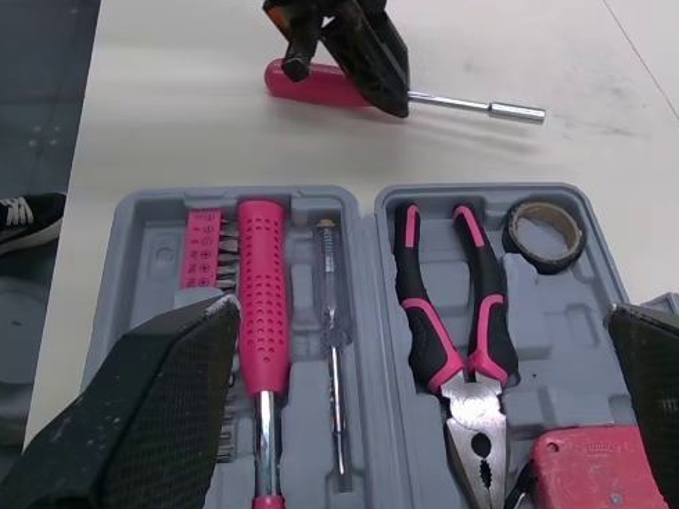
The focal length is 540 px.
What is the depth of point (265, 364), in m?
0.230
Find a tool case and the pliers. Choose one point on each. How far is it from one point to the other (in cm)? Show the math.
Tool case: pixel (405, 504), depth ≈ 20.8 cm
Pliers: pixel (475, 419), depth ≈ 22.7 cm
Difference across the image ≈ 4.1 cm
Depth difference = 22.7 - 20.8 = 1.9 cm
Total distance = √(difference across the image² + depth difference²) = √(4.1² + 1.9²) = 4.5 cm
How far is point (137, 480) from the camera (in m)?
0.062
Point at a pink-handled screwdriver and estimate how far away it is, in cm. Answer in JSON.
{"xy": [327, 88], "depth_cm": 33.6}
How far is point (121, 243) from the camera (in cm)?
25.8
